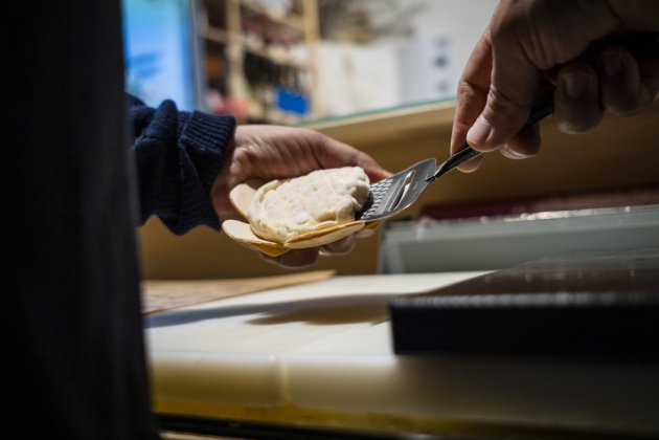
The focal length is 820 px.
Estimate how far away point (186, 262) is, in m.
1.00
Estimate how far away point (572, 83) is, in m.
0.53
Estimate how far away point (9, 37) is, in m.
0.36
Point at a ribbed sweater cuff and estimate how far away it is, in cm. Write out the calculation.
Position in the image: (200, 167)
Edge pixels: (190, 228), (207, 114)
Apparent size = √((207 − 190)² + (228 − 114)²) = 115 px
Real size ≈ 10.0 cm
Distance = focal length × real size ÷ apparent size = 820 × 10.0 ÷ 115 = 71.3 cm
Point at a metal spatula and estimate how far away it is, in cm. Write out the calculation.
Position in the image: (426, 174)
Edge pixels: (355, 218), (551, 101)
Apparent size = √((551 − 355)² + (218 − 101)²) = 228 px
Real size ≈ 16.9 cm
Distance = focal length × real size ÷ apparent size = 820 × 16.9 ÷ 228 = 60.8 cm
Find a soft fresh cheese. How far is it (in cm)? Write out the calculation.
Position in the image: (308, 203)
Edge pixels: (249, 221), (368, 184)
Apparent size = √((368 − 249)² + (221 − 184)²) = 125 px
Real size ≈ 9.4 cm
Distance = focal length × real size ÷ apparent size = 820 × 9.4 ÷ 125 = 61.7 cm
